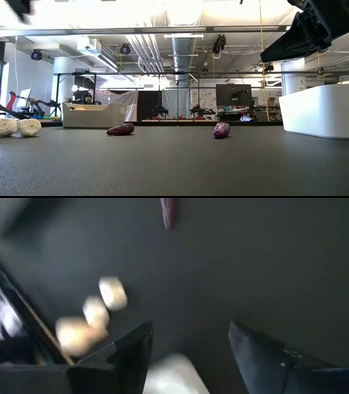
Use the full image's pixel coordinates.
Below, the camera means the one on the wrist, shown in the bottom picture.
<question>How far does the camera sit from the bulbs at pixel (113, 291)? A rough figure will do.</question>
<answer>11 inches</answer>
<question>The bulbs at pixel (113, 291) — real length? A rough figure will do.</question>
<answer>2 inches</answer>
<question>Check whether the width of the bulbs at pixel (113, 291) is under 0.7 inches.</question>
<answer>no</answer>
